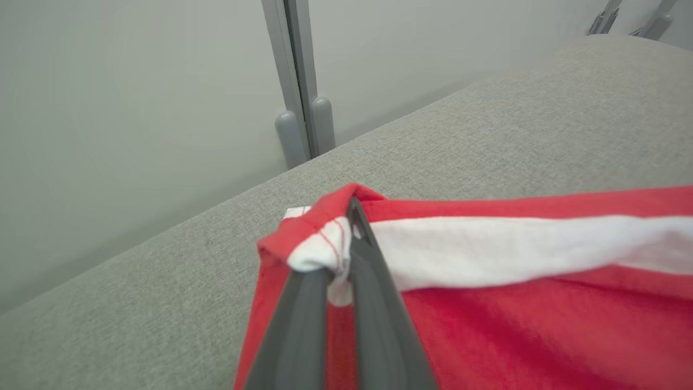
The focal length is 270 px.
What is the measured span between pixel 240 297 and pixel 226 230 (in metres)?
0.048

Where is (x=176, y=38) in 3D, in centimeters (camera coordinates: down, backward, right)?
(-16.7, -29.2, -19.0)

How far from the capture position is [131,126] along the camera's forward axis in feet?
1.064

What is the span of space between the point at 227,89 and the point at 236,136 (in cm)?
7.4

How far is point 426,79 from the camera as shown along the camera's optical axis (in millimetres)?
542

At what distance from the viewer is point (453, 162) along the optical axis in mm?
176

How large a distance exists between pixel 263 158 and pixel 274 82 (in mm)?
131

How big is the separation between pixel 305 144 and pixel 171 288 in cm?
36.0

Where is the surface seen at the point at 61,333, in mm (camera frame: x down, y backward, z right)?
(77, -128, -147)

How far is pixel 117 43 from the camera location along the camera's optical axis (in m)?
0.268

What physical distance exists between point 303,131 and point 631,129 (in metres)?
0.394

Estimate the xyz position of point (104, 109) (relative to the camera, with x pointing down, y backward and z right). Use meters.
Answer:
(-0.090, -0.299, -0.280)

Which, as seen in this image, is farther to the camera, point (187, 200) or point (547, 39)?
point (547, 39)

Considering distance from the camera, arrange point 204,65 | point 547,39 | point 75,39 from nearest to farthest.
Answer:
point 75,39, point 204,65, point 547,39

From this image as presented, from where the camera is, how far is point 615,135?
0.579 feet

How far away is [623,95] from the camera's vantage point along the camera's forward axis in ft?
0.681

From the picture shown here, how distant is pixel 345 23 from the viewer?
1.269 ft

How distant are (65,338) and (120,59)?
282mm

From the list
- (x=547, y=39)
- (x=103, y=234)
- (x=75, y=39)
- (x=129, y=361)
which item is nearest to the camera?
(x=129, y=361)

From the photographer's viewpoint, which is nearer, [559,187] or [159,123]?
[559,187]

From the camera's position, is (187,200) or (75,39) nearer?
(75,39)

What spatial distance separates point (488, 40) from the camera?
54.9cm

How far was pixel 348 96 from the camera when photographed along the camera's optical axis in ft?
1.558
